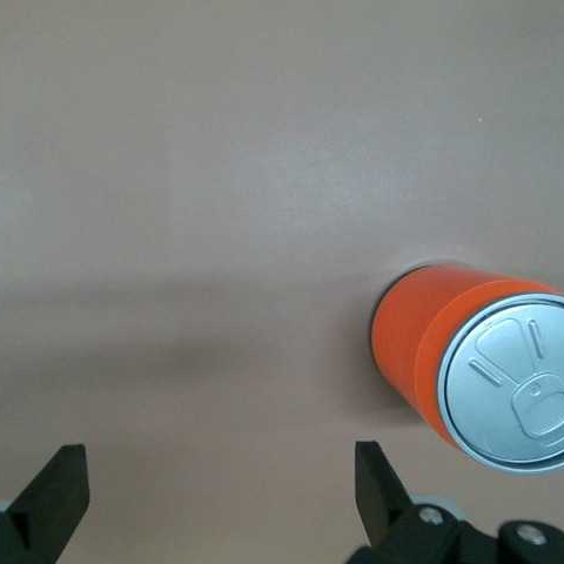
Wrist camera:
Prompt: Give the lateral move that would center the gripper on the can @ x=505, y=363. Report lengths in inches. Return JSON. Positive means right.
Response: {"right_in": 9.3}

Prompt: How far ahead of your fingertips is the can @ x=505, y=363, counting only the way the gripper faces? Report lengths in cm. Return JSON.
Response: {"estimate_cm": 22.9}

